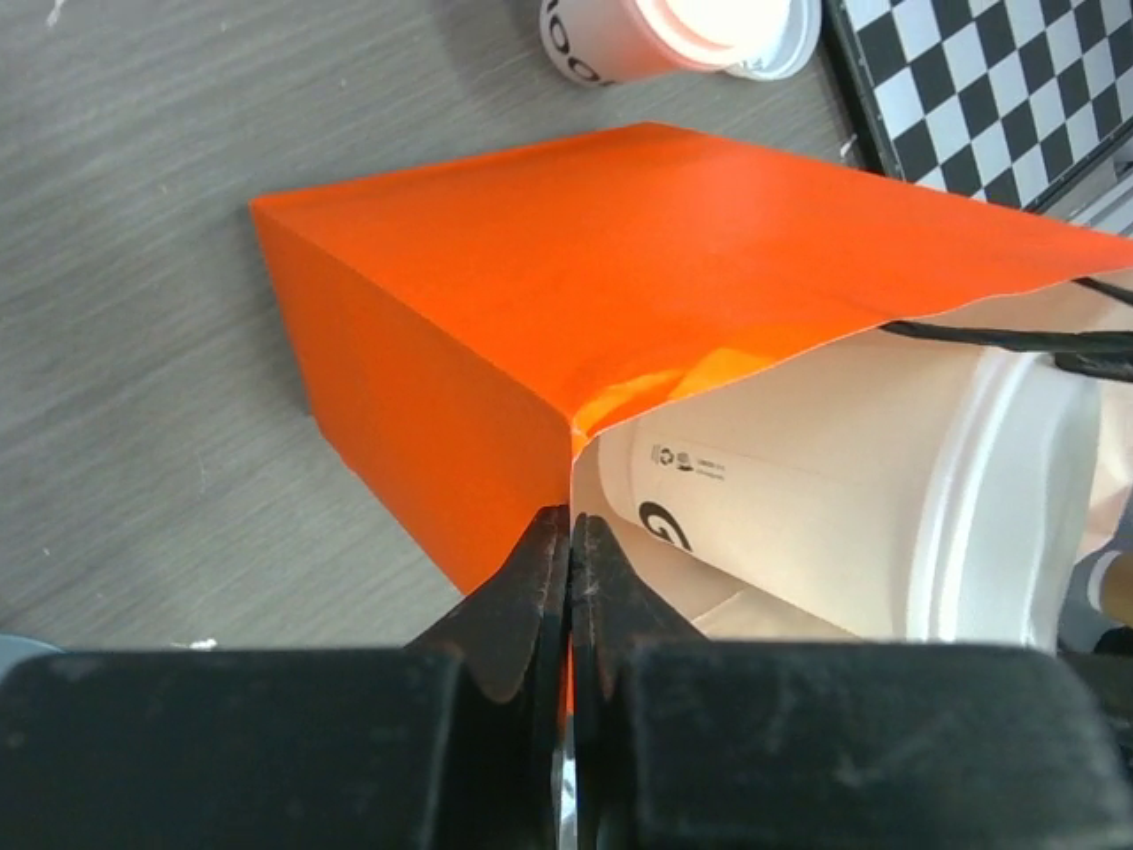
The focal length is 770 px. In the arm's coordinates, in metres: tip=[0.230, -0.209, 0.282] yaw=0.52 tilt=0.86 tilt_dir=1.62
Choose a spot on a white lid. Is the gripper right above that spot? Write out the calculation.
White lid: pixel (1015, 468)
Going straight down, the gripper lands at: (488, 483)
Error right in the image ≈ 0.093 m
Error up in the image ≈ 0.008 m
Image right, in the arm's axes = (cos(yaw), sin(yaw)) = (cos(0.52), sin(0.52)) = (0.868, 0.497)
Image up, in the arm's axes = (-sin(yaw), cos(yaw)) = (-0.497, 0.868)
Move = error right × image right + error up × image up = 0.093 × (0.868, 0.497) + 0.008 × (-0.497, 0.868) = (0.077, 0.053) m
Target = tip + move = (0.230, -0.209) + (0.077, 0.053) = (0.307, -0.156) m
Distance to move = √(0.077² + 0.053²) = 0.093 m
Lined up (within 0.02 m)? 0.093 ≥ 0.02, so no
